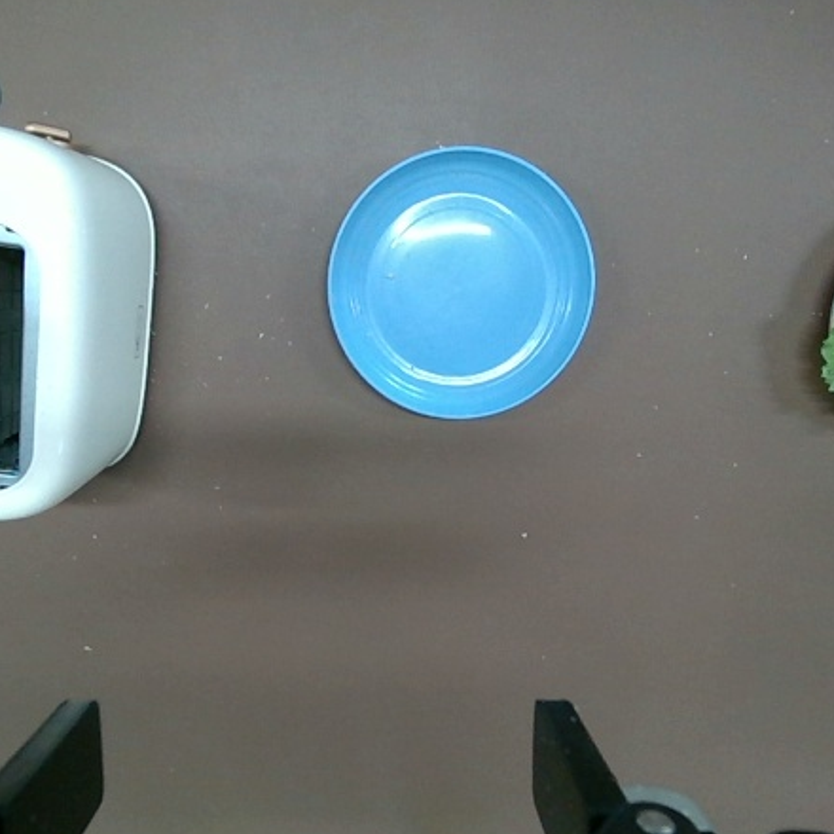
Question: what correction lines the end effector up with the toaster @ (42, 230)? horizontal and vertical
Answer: Left: 6.4 in, then up: 6.0 in

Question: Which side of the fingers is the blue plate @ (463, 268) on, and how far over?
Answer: Right: 3.3 in

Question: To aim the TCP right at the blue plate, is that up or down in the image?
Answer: Up

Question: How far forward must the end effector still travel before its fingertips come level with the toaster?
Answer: 9.5 in

